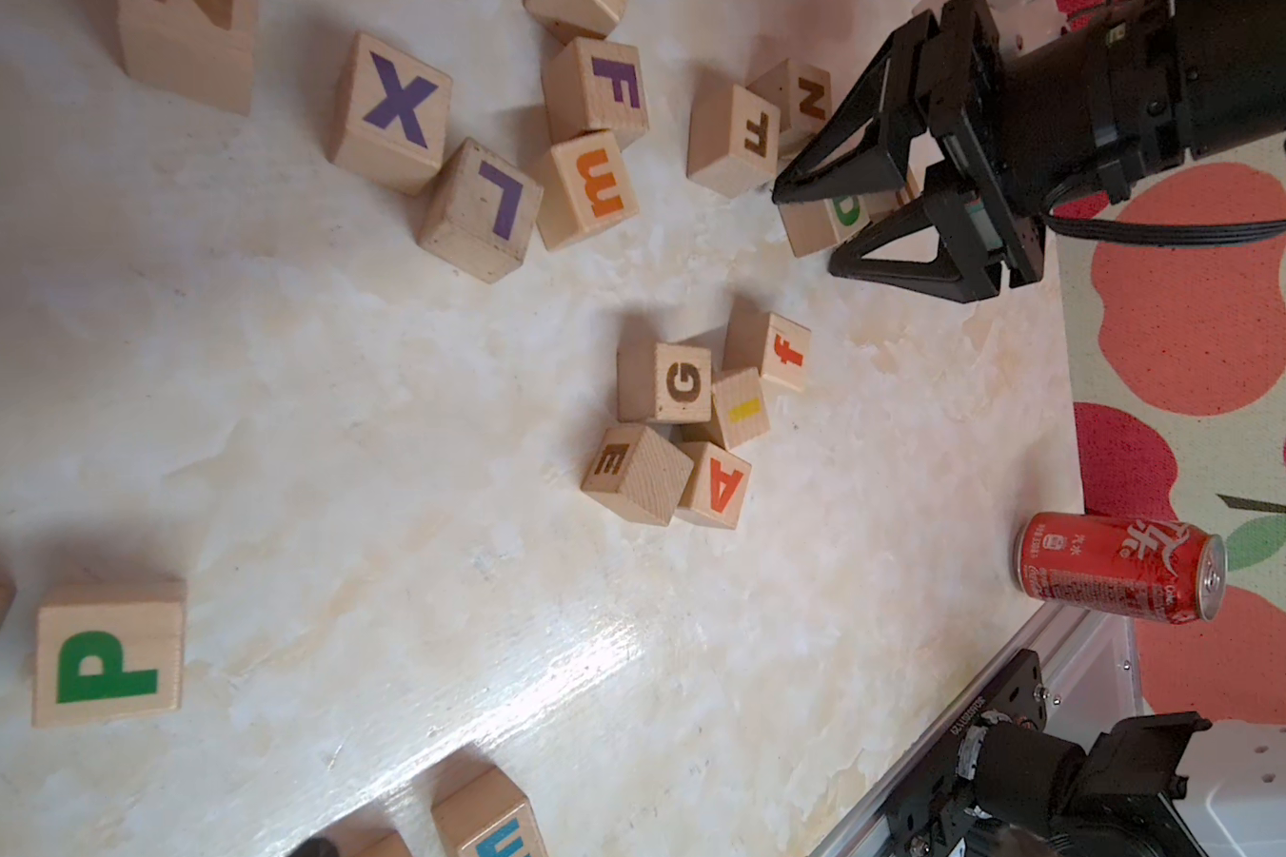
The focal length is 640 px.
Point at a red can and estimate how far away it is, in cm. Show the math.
Pixel: (1134, 567)
Edge pixels: (1113, 612), (1128, 518)
Size in pixels = sqrt((1128 - 1113)**2 + (612 - 518)**2) = 95 px
Actual size ~ 6.2 cm
Depth = focal length * actual size / size in pixels = 640 * 6.2 / 95 = 41.8 cm
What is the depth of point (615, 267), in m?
0.28
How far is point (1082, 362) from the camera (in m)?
0.59
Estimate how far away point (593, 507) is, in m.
0.28
